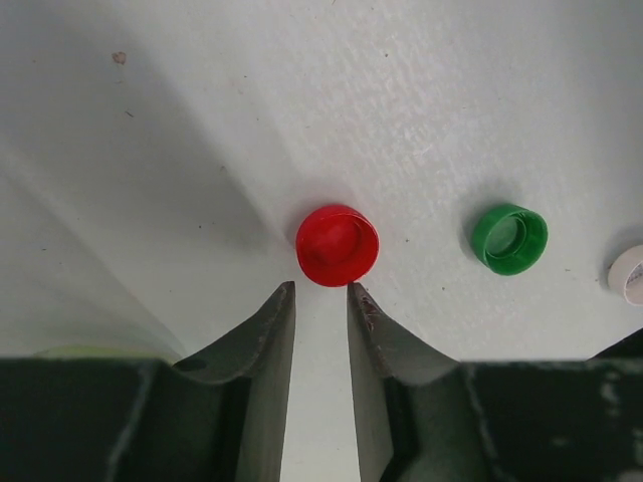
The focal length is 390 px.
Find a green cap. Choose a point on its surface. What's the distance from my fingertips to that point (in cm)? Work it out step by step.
Where the fingertips would meet: at (320, 290), depth ~ 14.9 cm
Green cap: at (509, 235), depth ~ 18.0 cm
Ahead = object depth - fingertip depth = 18.0 - 14.9 = 3.1 cm
Right of the fingertips ~ 8.7 cm
Down from the fingertips ~ -2.2 cm
Total distance = sqrt(ahead**2 + right**2 + down**2) = sqrt(3.1**2 + 8.7**2 + (-2.2)**2) = 9.5 cm
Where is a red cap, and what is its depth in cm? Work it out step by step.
Pixel: (338, 243)
Edges: (306, 275), (364, 216)
Apparent span = sqrt((364 - 306)**2 + (275 - 216)**2) = 83 px
Actual span ~ 3.3 cm
Depth = focal length * actual span / apparent span = 390 * 3.3 / 83 = 15.5 cm
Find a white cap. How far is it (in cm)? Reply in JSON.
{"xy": [626, 271], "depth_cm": 19.8}
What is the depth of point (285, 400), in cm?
12.4
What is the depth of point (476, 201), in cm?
17.3
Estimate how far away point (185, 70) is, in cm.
13.2
